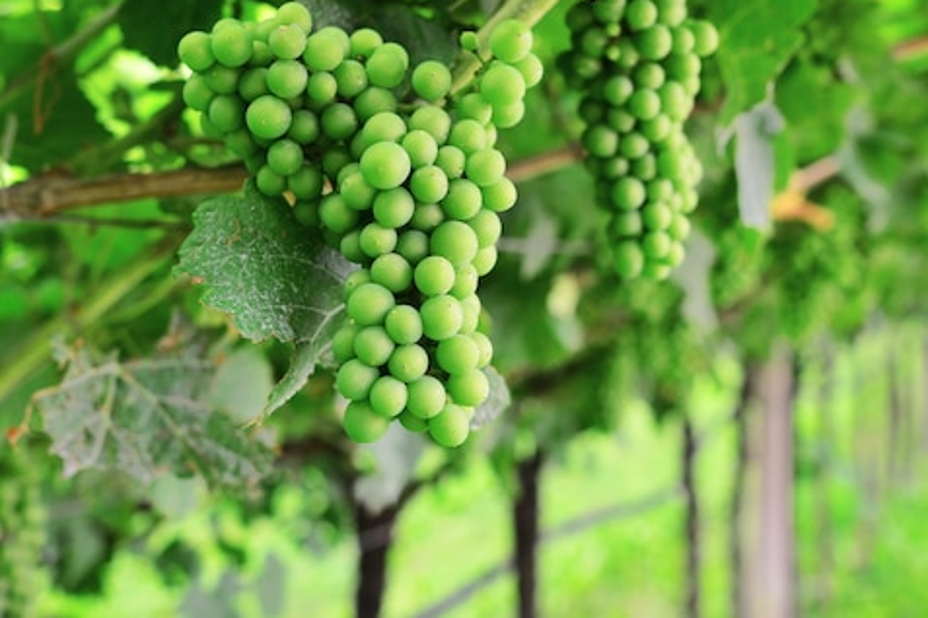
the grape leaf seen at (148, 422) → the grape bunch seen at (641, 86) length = 21 centimetres
